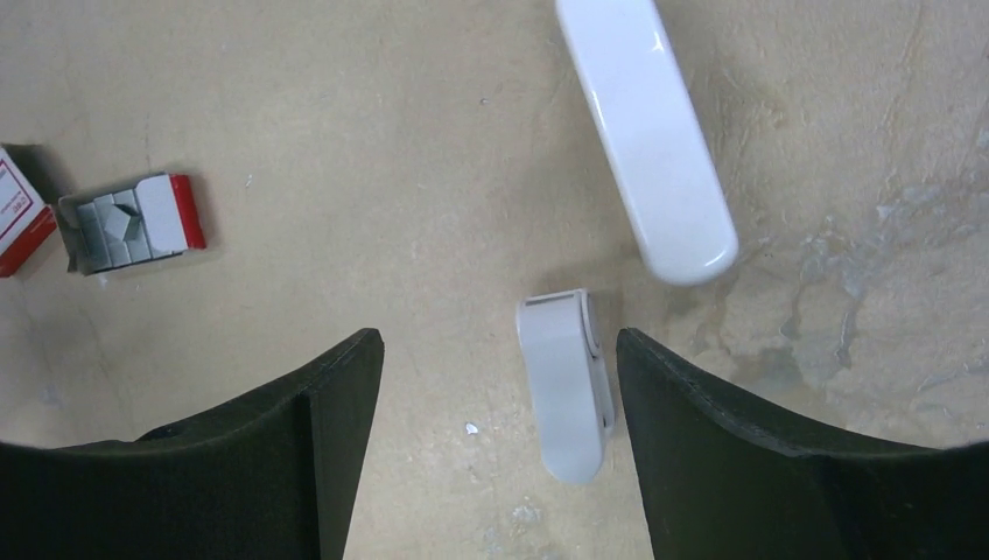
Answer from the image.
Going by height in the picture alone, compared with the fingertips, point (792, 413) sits lower.
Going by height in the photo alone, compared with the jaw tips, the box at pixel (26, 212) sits higher.
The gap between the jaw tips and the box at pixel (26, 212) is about 26 centimetres.
